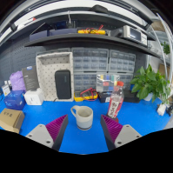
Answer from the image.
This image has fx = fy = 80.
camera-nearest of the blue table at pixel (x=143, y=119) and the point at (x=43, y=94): the blue table at pixel (x=143, y=119)
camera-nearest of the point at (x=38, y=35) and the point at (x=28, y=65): the point at (x=38, y=35)
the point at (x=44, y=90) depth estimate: 53.9 centimetres
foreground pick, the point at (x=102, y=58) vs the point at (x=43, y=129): the point at (x=43, y=129)
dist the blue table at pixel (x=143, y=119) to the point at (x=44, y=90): 75.7 centimetres
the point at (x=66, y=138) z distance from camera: 28.3 centimetres
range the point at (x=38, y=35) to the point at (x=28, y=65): 44.7 centimetres
